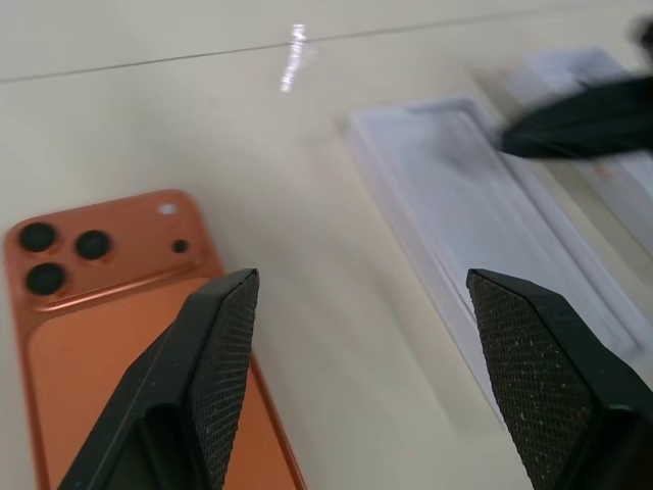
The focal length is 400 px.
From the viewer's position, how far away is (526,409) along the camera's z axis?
73 millimetres

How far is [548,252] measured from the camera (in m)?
0.243

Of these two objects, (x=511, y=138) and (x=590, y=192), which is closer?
(x=511, y=138)

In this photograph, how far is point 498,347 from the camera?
0.086 meters

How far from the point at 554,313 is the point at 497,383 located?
23mm

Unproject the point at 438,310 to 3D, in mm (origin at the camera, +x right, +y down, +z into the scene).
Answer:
(58, 34, 210)

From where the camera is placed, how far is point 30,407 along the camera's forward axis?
0.484ft

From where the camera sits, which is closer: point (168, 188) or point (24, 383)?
point (24, 383)

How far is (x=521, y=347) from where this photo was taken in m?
0.076

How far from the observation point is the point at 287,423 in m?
0.165

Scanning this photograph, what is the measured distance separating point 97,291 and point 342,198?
132 mm

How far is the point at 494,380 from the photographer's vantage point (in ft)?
0.289

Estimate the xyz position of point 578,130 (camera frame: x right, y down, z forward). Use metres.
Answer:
(0.112, -0.052, 0.177)

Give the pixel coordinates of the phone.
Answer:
(112,338)

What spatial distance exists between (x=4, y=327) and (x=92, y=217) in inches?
2.24

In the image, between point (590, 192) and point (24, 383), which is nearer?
point (24, 383)

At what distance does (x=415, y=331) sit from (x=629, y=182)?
0.686ft

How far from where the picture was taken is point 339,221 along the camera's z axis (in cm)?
22.5

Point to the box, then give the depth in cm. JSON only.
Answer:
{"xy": [479, 204], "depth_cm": 25.0}
